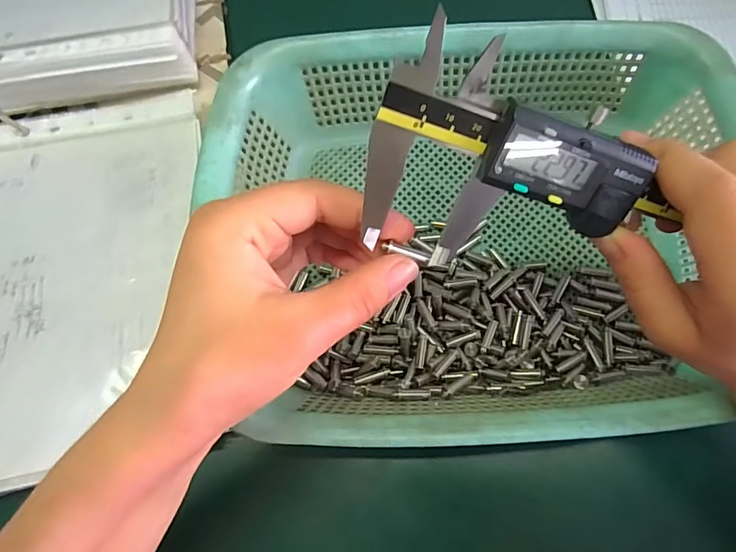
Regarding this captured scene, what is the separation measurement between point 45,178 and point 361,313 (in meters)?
0.285

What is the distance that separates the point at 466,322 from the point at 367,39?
6.97 inches

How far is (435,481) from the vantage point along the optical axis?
277 mm

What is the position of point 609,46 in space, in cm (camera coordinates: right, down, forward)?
(14.3, -13.5, 25.3)

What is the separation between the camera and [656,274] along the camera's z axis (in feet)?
0.550

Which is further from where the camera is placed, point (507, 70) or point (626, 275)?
point (507, 70)

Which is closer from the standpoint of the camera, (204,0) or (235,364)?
(235,364)

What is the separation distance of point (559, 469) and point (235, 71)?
294mm

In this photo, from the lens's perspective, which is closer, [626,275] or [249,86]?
[626,275]

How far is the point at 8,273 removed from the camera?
0.329 meters

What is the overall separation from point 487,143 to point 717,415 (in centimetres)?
17.1

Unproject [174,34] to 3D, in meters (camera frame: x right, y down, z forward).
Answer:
(-0.135, -0.175, 0.349)

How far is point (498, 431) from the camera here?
0.215 m

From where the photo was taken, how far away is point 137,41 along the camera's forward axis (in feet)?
1.119

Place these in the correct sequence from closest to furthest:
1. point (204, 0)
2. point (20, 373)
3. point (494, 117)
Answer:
point (494, 117)
point (20, 373)
point (204, 0)

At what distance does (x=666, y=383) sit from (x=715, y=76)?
0.173 metres

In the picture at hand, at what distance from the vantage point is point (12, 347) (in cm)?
31.0

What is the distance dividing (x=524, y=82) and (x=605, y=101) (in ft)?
0.197

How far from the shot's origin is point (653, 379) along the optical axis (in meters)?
0.249

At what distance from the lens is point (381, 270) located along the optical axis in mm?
182

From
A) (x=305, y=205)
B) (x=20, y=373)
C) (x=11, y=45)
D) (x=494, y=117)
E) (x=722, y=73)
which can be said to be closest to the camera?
(x=494, y=117)

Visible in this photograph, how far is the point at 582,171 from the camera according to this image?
0.155 metres

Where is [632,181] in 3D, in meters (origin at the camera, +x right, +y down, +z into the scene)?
(0.094, -0.034, 0.154)
